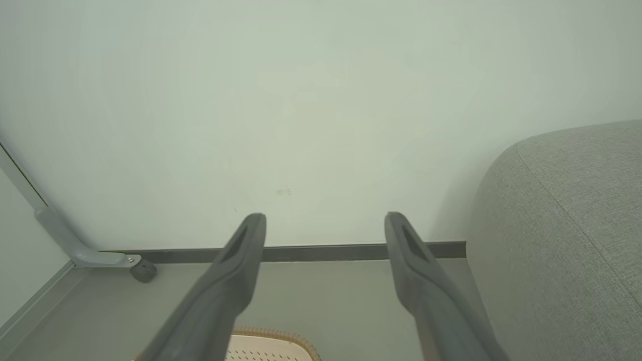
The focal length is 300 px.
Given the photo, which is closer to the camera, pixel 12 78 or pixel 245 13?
pixel 245 13

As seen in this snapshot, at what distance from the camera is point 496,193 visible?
40.4cm

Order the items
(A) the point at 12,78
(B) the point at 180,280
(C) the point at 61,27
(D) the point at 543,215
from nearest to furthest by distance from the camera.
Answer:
(D) the point at 543,215 < (C) the point at 61,27 < (A) the point at 12,78 < (B) the point at 180,280

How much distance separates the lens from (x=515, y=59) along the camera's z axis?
0.439 metres

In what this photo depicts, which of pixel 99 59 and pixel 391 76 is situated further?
pixel 99 59

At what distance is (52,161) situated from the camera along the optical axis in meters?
0.717

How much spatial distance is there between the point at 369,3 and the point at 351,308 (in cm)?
53.9

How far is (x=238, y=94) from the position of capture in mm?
552

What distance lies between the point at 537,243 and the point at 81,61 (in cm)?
76.6

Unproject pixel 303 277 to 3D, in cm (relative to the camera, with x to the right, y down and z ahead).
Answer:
(-4.2, 23.1, 70.5)

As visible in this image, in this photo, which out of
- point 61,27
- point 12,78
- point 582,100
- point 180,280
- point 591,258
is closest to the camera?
point 591,258

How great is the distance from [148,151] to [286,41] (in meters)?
0.382

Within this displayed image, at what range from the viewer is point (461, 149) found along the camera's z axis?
52.6cm

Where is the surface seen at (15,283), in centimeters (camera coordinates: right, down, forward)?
(-73.8, 24.7, 70.1)

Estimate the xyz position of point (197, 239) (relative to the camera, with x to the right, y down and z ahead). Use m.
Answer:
(-0.317, 0.153, 0.780)

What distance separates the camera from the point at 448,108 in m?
0.495

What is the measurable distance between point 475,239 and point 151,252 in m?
0.817

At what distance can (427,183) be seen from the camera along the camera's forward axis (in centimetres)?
57.6

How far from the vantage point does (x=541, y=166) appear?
13.98 inches

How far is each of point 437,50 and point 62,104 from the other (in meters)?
0.711

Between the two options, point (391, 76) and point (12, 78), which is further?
point (12, 78)

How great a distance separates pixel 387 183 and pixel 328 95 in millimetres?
202

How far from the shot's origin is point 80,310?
75.2 centimetres
